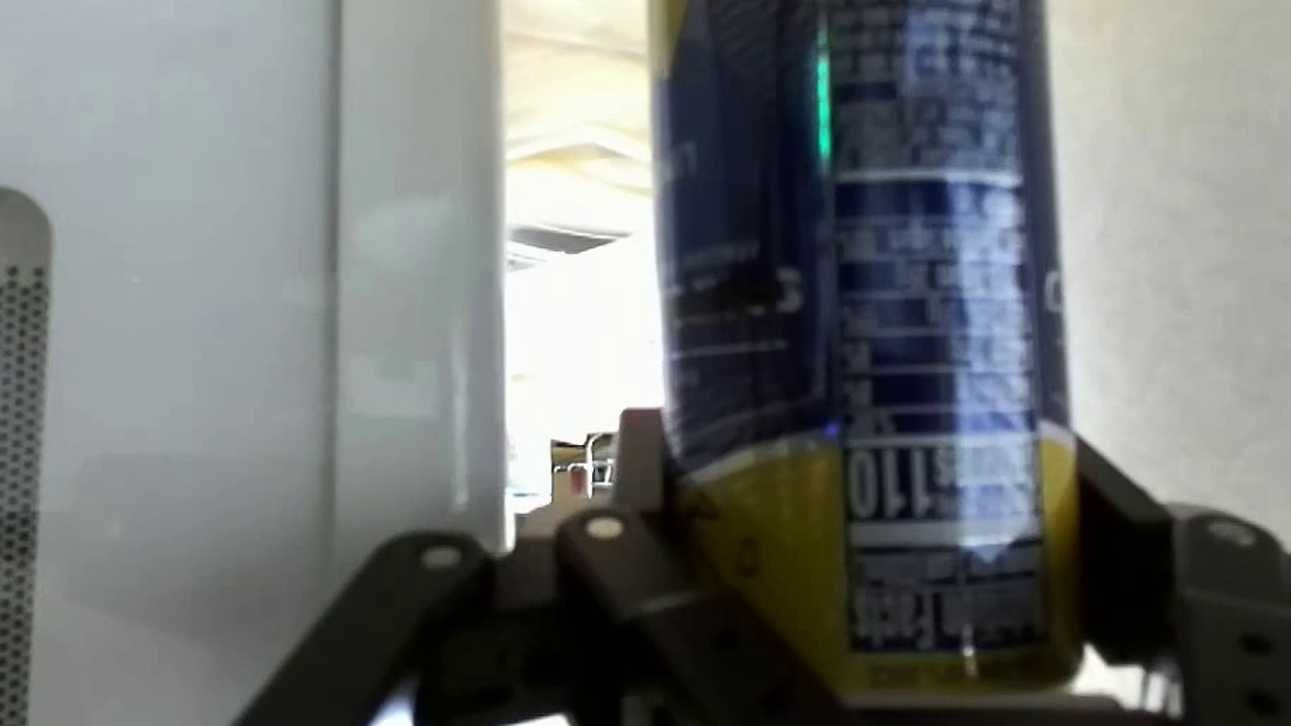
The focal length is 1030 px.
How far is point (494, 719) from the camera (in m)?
0.118
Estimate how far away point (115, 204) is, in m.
0.134
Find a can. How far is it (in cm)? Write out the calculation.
Position in the image: (862, 291)
Endpoints: (662, 280), (1058, 261)
Apparent size = √((1058 − 662)² + (280 − 261)²) = 396 px
Physical size ≈ 4.9 cm
Distance = focal length × physical size ÷ apparent size = 1030 × 4.9 ÷ 396 = 12.7 cm
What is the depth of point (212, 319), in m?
0.137
